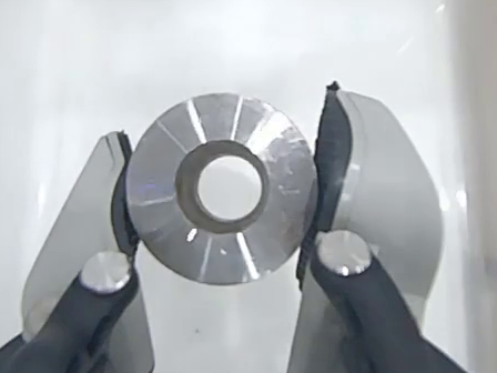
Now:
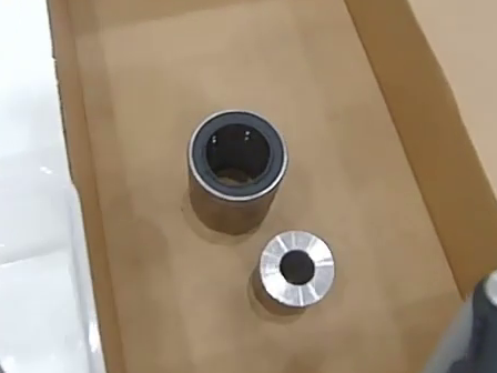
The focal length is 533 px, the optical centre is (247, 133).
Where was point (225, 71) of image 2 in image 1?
out of view
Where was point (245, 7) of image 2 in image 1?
out of view
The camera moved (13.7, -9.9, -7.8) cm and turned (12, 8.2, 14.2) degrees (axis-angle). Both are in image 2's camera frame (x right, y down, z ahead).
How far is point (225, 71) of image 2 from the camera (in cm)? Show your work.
In image 1: out of view, so can't triangulate
Estimated depth ~ 36.8 cm
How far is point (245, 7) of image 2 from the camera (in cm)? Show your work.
In image 1: out of view, so can't triangulate
Estimated depth ~ 39.0 cm
